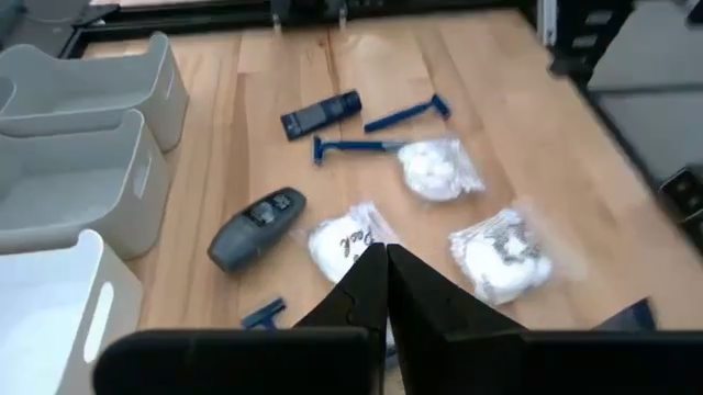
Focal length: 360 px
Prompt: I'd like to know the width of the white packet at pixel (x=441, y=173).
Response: Roughly 7.8cm.

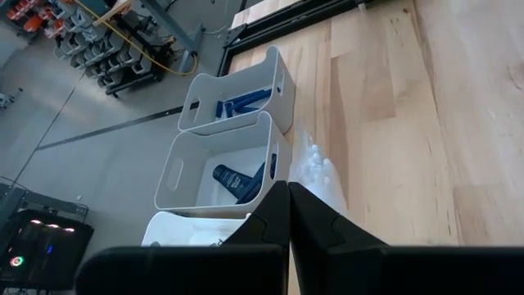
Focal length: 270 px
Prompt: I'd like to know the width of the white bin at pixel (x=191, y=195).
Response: Roughly 21.6cm.

